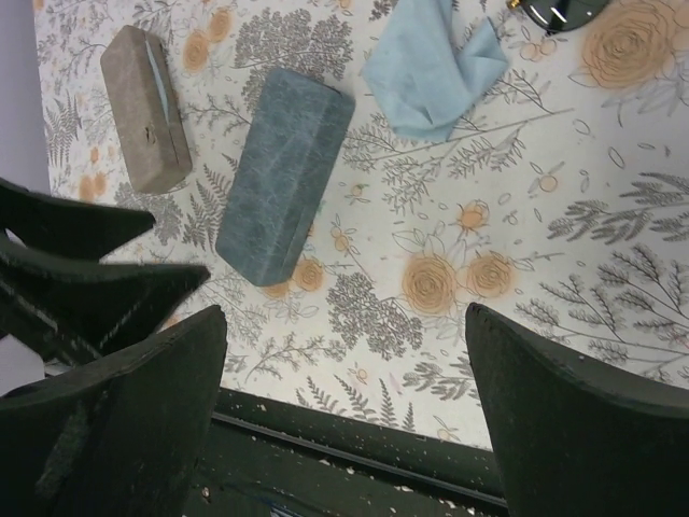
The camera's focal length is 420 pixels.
In this image, the depth of point <377, 298> is roughly 313 mm.
Along the optical axis, point <345, 263> is offset behind point <475, 228> by 60 mm.
A straight line from point <294, 409> to the light-blue cloth pouch @ <436, 65> would be 296 mm long.
Relative to the camera, the light-blue cloth pouch @ <436, 65> sits at a depth of 263 mm.
Measured in 3D, the distance from point <377, 298> to point <475, 228> is 89 mm.
Relative to the camera, point <45, 347> sits at a depth of 225 mm.
Measured in 3D, the distance from point <445, 120> to point <345, 263> is 128 mm.
